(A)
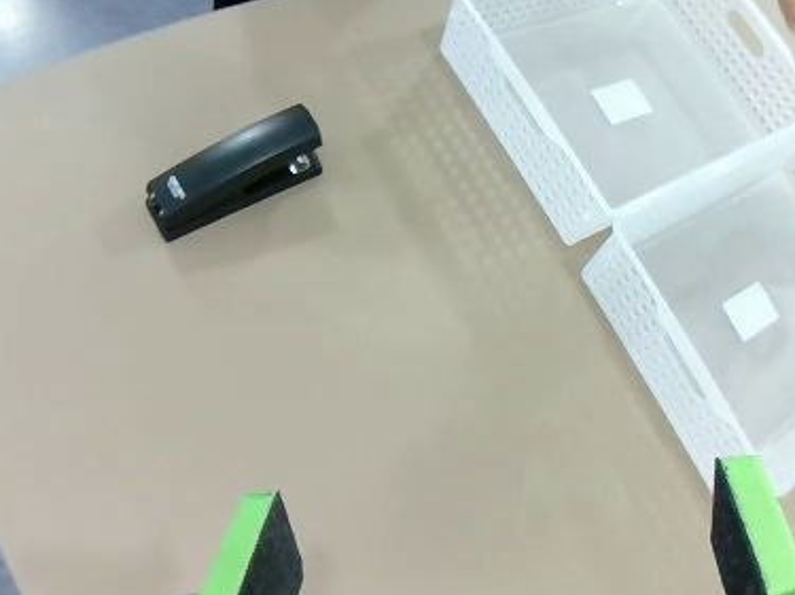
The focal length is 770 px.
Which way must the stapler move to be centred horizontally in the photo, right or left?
Right
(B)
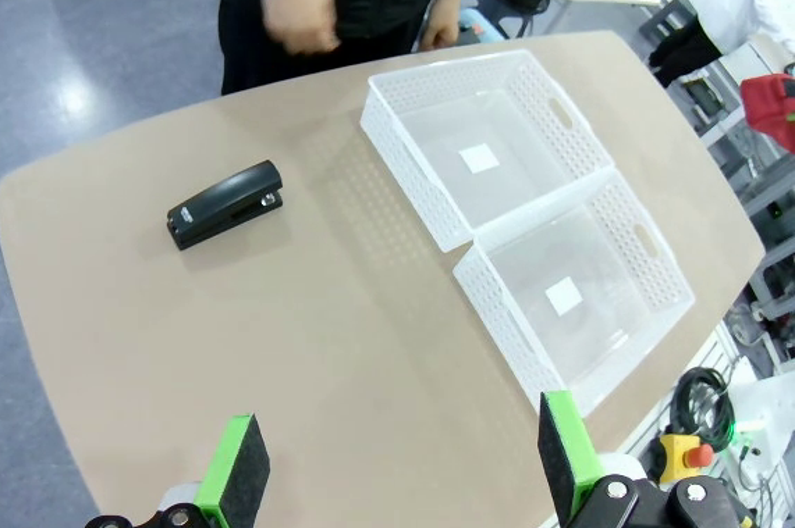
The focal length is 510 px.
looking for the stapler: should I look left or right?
Left
